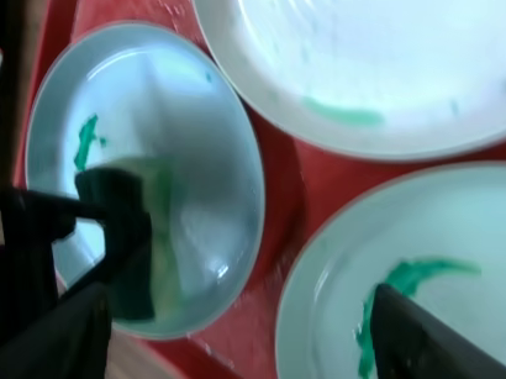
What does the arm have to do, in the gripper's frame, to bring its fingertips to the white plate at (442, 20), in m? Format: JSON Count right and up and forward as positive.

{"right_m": 0.084, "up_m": 0.053, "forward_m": 0.103}

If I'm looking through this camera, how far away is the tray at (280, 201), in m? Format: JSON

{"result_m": 0.208}

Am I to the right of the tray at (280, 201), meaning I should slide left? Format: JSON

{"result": false}

